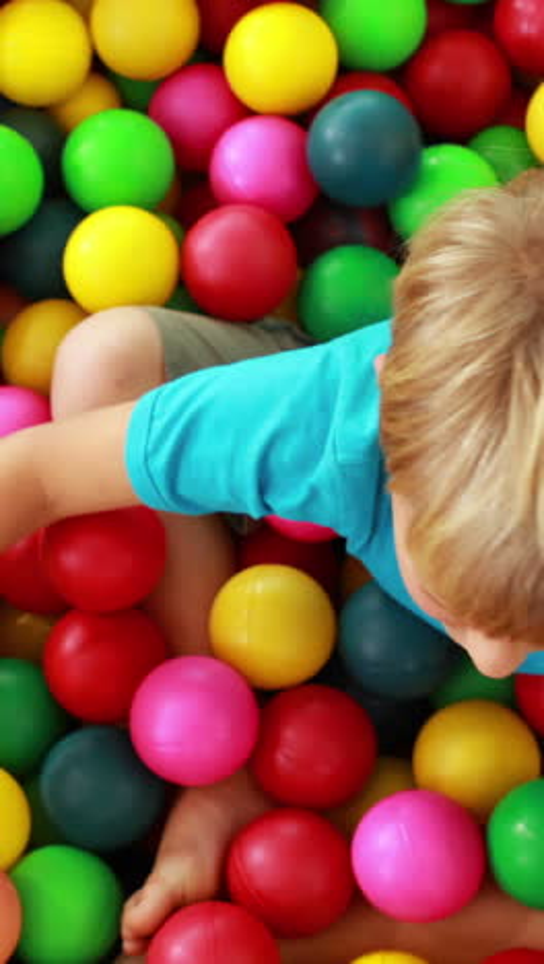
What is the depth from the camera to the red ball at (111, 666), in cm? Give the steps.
Opposite edges: (43, 657), (165, 657)
Real size across the line of sight ≈ 6.4 cm
Size in the image = 165 − 43 = 122 px
Focal length ≈ 2250 px
Distance = focal length × real size / size in the image = 2250 × 6.4 / 122 = 118.0 cm
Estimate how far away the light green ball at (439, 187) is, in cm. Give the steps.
Opposite edges: (392, 225), (490, 163)
Real size across the line of sight ≈ 6.8 cm
Size in the image = √((490 − 392)² + (225 − 163)²) = 116 px
Distance = focal length × real size / size in the image = 2250 × 6.8 / 116 = 131.9 cm
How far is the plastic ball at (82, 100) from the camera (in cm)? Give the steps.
Opposite edges: (53, 116), (114, 86)
Real size across the line of sight ≈ 4.1 cm
Size in the image = √((114 − 53)² + (116 − 86)²) = 68 px
Distance = focal length × real size / size in the image = 2250 × 4.1 / 68 = 135.7 cm
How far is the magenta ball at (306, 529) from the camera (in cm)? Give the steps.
Opposite edges: (266, 522), (338, 536)
Real size across the line of sight ≈ 4.0 cm
Size in the image = √((338 − 266)² + (536 − 522)²) = 73 px
Distance = focal length × real size / size in the image = 2250 × 4.0 / 73 = 123.3 cm
